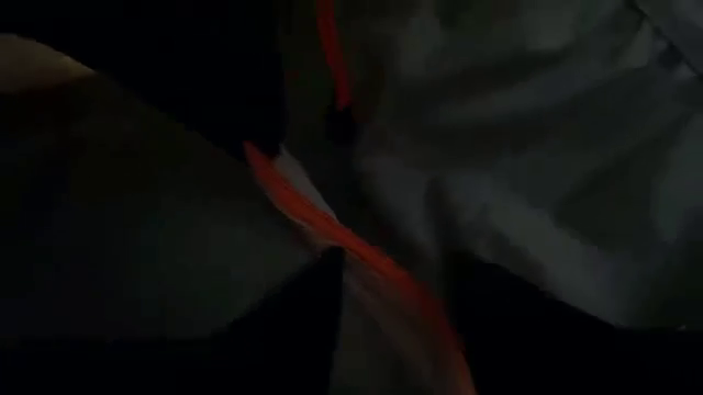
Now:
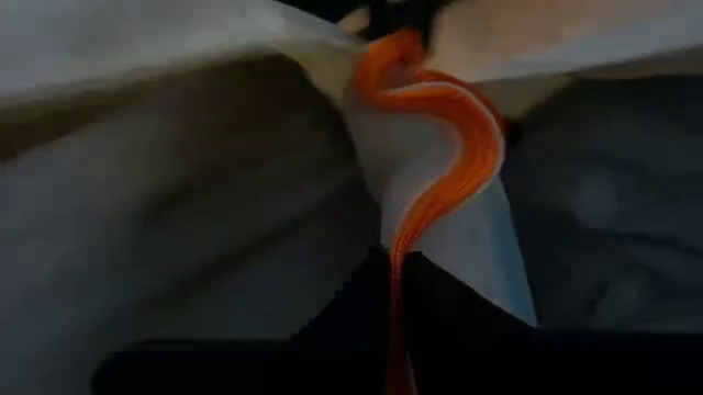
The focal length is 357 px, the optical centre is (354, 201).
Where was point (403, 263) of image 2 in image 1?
on the gripper
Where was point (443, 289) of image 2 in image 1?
on the gripper
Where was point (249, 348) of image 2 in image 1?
on the gripper
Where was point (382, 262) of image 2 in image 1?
on the gripper
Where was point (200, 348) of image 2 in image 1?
on the gripper
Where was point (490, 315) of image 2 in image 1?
on the gripper
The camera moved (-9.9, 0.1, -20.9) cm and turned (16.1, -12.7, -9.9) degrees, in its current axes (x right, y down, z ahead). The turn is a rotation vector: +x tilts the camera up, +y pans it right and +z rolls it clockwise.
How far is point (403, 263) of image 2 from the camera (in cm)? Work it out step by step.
Same point in image 1: it moves with the camera, so can't triangulate
Depth by eye ≈ 9.0 cm
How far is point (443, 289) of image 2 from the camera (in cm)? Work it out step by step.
Same point in image 1: it moves with the camera, so can't triangulate
Depth by eye ≈ 7.3 cm
